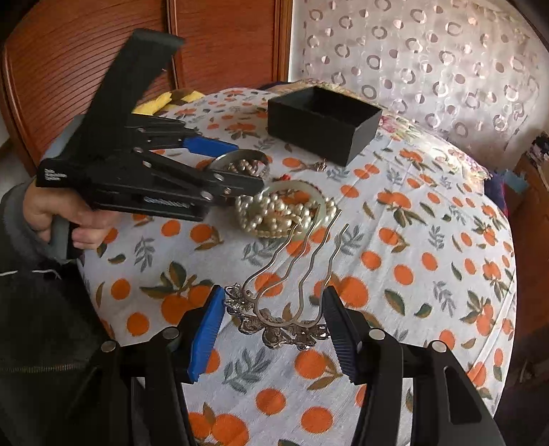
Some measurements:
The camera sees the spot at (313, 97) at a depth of 13.2in.
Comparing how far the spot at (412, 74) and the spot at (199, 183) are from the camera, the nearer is the spot at (199, 183).
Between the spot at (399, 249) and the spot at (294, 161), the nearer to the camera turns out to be the spot at (399, 249).
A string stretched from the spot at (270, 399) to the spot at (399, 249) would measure 6.7in.
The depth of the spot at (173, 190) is 4.7in.
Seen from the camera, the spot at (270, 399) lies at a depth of 4.3in.
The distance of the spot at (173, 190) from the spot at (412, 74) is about 85.3in.
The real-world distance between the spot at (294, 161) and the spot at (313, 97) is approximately 6.4in.
